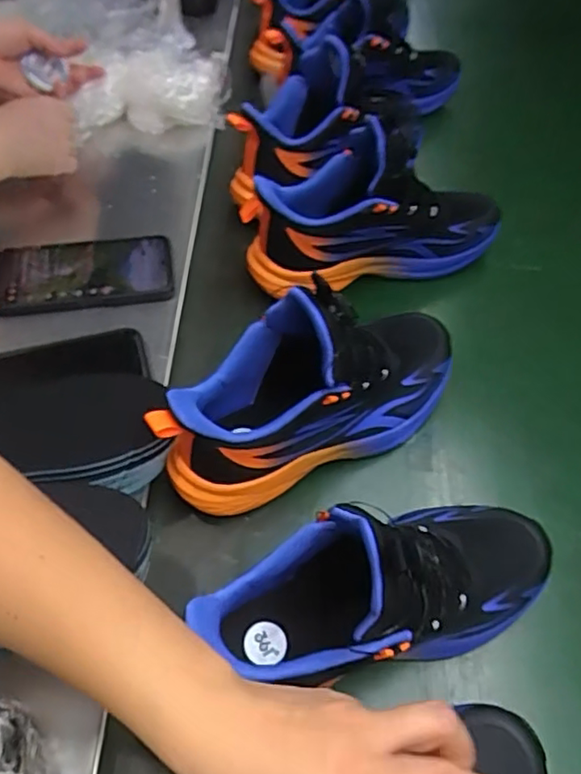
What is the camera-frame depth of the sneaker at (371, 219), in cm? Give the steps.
Edges: (247, 248), (501, 217)
Physical span parallel to the image plane ~ 24.5 cm
Span in the image = sqrt((501 - 247)**2 + (248 - 217)**2) = 256 px
Focal length ~ 610 px
Depth = focal length * physical span / span in the image = 610 * 24.5 / 256 = 58.4 cm
